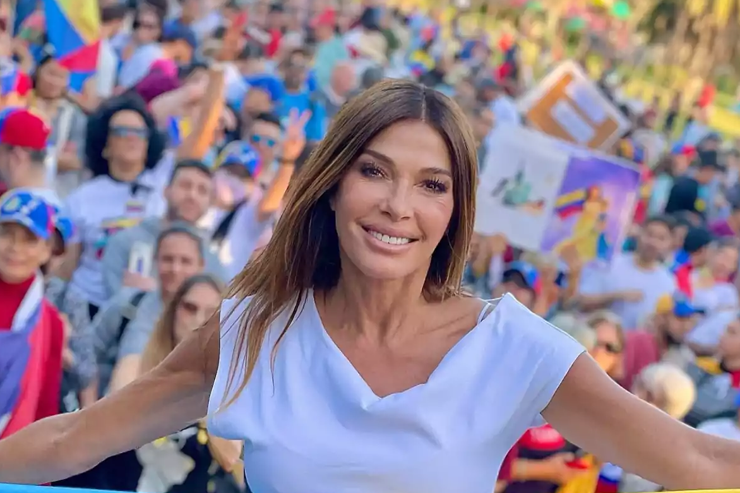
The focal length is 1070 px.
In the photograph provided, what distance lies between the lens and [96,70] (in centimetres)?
634

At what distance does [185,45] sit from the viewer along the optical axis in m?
7.97

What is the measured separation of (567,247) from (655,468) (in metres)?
4.19

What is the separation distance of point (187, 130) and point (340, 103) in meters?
1.95

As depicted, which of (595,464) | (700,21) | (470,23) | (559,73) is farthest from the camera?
(700,21)

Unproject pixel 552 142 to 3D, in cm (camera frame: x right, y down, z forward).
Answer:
(95, -54, 558)

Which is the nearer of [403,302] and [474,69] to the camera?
[403,302]

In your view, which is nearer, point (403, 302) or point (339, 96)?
point (403, 302)

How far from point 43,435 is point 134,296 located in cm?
230

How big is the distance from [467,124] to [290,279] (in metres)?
0.45

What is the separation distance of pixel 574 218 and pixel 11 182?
2.87 m

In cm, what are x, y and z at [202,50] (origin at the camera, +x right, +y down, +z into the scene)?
(-132, -155, 841)

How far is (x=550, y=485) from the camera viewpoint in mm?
4246

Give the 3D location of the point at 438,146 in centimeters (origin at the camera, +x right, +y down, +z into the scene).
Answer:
(12, -18, 191)

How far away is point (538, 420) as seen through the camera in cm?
191

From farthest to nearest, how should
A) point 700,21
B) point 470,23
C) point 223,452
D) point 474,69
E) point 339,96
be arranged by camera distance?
point 700,21
point 470,23
point 474,69
point 339,96
point 223,452

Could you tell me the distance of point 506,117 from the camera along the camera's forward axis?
8.29 m

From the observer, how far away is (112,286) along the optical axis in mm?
4472

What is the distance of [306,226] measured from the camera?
6.74ft

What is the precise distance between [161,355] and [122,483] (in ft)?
1.52

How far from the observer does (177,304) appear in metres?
3.86

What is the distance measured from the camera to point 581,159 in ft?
18.5

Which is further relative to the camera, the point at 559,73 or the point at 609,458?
the point at 559,73
